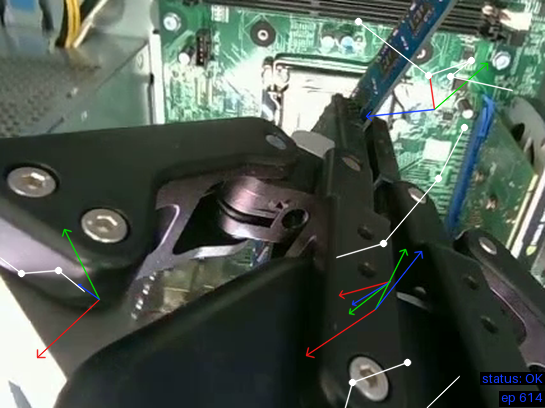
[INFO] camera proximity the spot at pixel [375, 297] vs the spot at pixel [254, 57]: The spot at pixel [375, 297].
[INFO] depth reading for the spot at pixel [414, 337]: 0.086m.
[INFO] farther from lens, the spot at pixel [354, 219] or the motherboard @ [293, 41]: The motherboard @ [293, 41].
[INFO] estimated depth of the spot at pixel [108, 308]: 0.078m.
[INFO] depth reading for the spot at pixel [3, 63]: 0.222m.
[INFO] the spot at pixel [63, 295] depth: 0.074m.
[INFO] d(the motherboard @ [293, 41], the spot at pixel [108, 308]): 0.187m.
